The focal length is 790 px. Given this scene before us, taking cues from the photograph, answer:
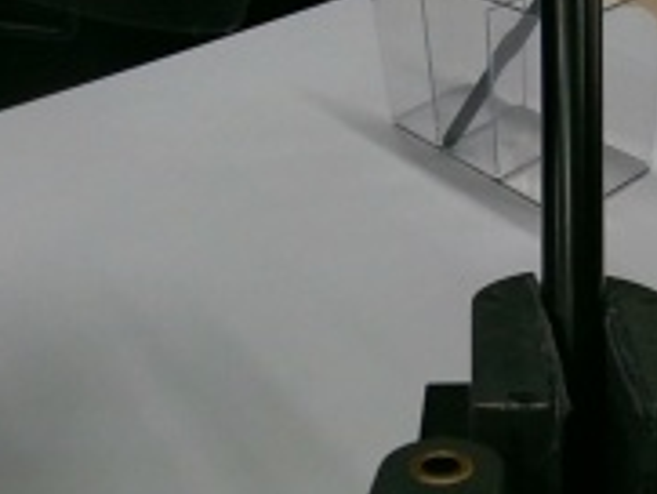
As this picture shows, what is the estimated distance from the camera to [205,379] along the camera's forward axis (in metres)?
0.286

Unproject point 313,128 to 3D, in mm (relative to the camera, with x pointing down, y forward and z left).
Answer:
(-60, 418, 5)

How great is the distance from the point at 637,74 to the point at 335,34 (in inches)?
9.66

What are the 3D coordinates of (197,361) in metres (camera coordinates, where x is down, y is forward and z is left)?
(0.041, 0.294, 0.045)

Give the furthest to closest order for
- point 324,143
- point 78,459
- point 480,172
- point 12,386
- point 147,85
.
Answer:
point 147,85 → point 324,143 → point 480,172 → point 12,386 → point 78,459

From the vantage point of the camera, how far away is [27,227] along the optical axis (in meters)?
0.385

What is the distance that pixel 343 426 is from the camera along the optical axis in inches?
10.06

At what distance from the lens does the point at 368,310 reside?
29.8 centimetres

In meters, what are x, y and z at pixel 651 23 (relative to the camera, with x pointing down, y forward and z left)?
(-0.087, 0.292, -0.125)

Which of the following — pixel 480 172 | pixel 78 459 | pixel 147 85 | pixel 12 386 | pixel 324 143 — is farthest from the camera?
pixel 147 85

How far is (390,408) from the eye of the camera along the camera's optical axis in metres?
0.258

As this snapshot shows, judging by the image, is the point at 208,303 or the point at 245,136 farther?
the point at 245,136

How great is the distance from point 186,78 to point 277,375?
0.849 feet

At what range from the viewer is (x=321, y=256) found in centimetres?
33.1

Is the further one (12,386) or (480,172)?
(480,172)

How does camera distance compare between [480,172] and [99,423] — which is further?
[480,172]

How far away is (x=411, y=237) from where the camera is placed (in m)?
0.329

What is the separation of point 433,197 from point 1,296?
0.179 metres

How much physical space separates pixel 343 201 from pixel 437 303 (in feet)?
0.273

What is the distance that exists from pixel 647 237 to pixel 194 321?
0.180 m

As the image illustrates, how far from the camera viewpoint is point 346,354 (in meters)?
0.282

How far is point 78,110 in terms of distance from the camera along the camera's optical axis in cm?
47.5

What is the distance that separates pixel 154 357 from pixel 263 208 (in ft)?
0.306
